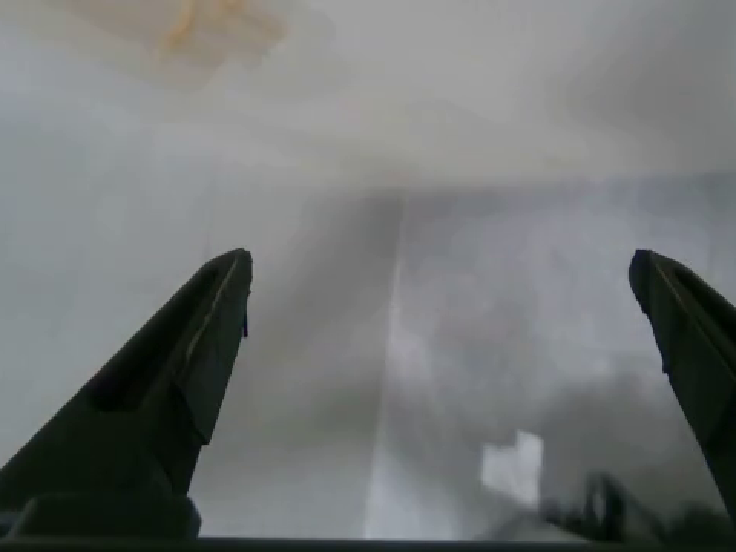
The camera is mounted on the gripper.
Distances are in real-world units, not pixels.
straight-line distance point (707, 224) to point (302, 420): 70.7 cm
point (416, 253) depth: 101.1 cm
Euclidean point (267, 305)–point (471, 28): 61.4 cm
point (471, 28)/point (302, 420) farther from lens: point (302, 420)
farther one between point (371, 293) and point (707, 224): point (371, 293)
